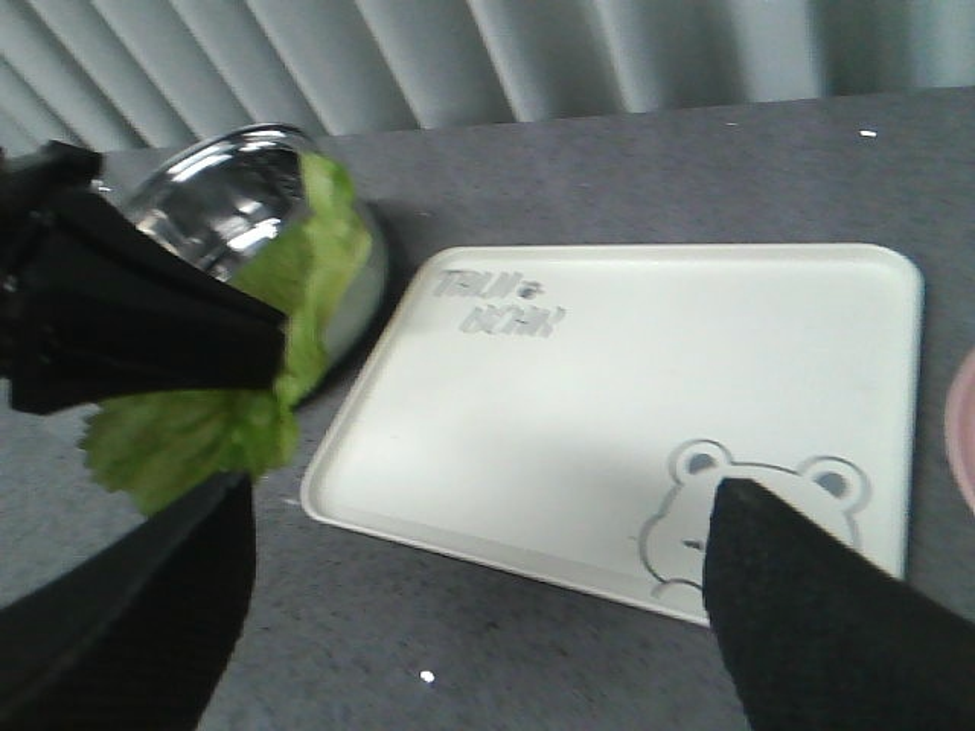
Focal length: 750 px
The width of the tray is thirty-eight centimetres.
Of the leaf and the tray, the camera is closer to the leaf.
